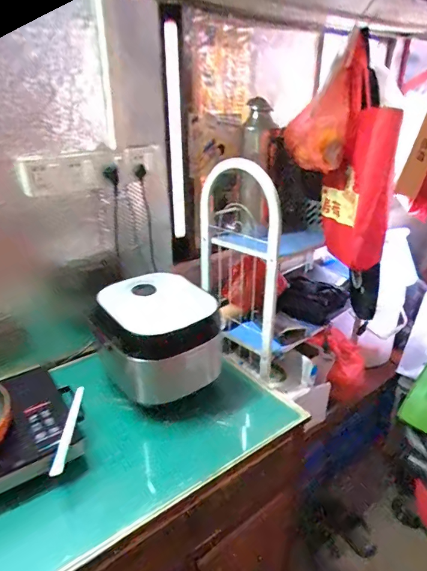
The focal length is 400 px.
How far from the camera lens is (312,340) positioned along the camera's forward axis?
54.41 inches

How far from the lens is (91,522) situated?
0.82 m

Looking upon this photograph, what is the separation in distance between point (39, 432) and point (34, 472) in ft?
0.29

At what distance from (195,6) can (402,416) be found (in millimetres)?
1551

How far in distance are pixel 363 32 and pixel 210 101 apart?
481 millimetres

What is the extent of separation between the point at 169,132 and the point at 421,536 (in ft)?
5.43

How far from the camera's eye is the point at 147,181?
1145 millimetres

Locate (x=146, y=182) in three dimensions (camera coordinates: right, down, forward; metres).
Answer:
(-0.194, -0.295, 1.145)

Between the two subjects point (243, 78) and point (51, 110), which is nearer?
point (51, 110)

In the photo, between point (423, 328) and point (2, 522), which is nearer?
point (2, 522)

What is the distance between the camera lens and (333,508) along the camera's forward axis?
5.087 feet

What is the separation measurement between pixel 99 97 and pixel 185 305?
1.967 ft

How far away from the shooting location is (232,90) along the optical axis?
133.6cm

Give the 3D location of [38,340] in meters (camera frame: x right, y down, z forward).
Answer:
(-0.524, 0.163, 1.177)

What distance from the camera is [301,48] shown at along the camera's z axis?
1475mm

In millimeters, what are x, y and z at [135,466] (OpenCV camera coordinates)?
(-188, 433, 939)

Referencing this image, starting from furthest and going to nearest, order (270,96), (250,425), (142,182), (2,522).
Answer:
(270,96), (142,182), (250,425), (2,522)

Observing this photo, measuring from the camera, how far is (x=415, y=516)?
4.756ft

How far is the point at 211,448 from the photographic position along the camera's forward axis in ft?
3.26

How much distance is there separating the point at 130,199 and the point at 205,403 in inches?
23.72

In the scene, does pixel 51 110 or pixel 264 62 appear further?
pixel 264 62

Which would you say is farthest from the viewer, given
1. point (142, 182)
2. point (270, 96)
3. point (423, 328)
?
point (423, 328)

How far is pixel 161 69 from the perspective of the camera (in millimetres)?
1187
